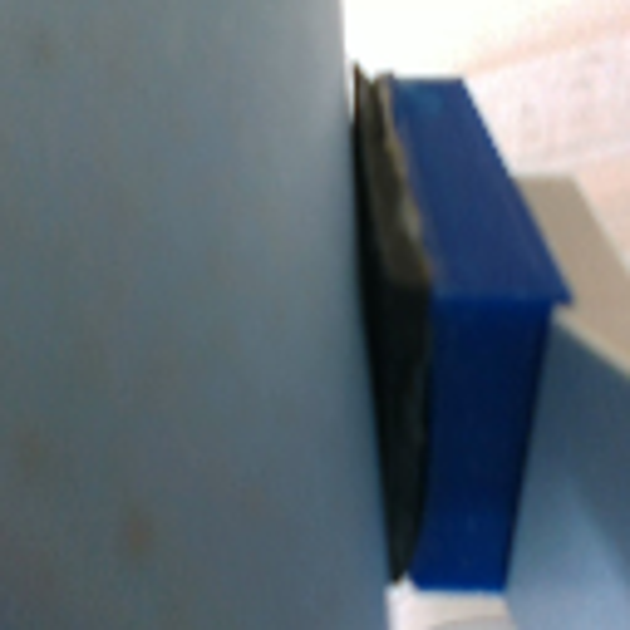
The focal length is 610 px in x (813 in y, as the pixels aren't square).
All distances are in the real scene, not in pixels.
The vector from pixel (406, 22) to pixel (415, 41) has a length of 6 millimetres.
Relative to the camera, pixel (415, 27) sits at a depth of 197 millimetres.
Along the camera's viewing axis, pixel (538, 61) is 205 millimetres out.
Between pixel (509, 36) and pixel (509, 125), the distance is 24 millimetres.
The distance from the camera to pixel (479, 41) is 201 millimetres.
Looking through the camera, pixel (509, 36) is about 200 millimetres away.
